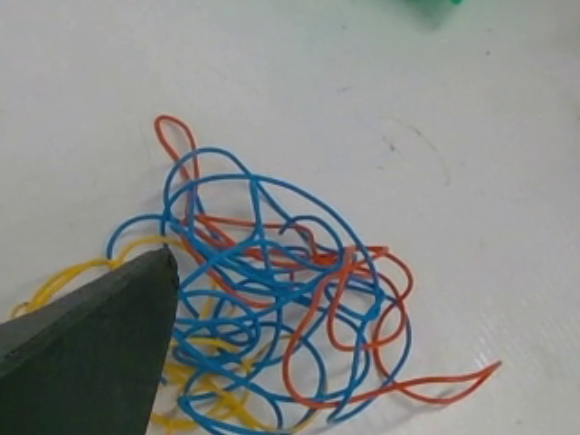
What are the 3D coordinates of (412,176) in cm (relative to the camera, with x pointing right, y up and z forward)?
(5.5, 1.8, 31.4)

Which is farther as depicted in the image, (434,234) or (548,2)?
(548,2)

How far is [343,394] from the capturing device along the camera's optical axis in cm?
24.0

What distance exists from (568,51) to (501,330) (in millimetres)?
172

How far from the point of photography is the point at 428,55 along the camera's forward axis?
1.142 ft

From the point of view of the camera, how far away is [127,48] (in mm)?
316

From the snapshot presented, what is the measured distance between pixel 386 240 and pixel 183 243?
0.084 metres

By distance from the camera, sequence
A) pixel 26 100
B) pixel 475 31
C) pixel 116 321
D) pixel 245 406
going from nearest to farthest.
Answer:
pixel 116 321, pixel 245 406, pixel 26 100, pixel 475 31

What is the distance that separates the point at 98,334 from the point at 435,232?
210 millimetres

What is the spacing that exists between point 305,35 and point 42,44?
115 mm

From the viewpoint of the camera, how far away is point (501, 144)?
33.2cm

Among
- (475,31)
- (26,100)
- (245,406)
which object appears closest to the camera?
(245,406)

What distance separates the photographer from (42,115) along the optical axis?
0.295 metres

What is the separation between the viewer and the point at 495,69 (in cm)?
35.3

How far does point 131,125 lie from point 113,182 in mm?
27

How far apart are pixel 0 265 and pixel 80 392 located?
0.171m

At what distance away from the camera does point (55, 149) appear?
289mm

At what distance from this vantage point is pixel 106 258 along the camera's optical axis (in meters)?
0.273

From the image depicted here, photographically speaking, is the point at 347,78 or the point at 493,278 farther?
the point at 347,78

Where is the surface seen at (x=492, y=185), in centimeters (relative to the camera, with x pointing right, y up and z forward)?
(9.3, 1.5, 32.0)

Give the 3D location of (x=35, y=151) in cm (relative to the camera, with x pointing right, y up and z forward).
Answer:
(-9.7, 2.6, 28.7)

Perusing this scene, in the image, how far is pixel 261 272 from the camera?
10.64 inches
